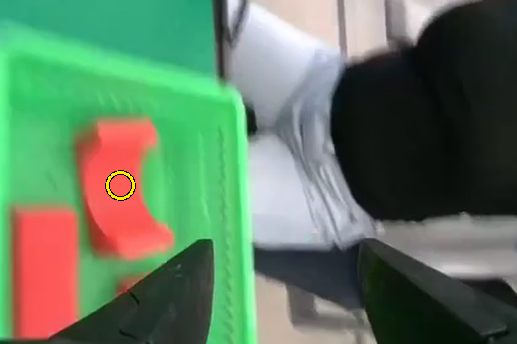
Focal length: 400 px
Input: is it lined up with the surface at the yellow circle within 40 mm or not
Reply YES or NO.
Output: NO
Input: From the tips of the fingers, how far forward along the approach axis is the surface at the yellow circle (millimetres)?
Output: 76 mm
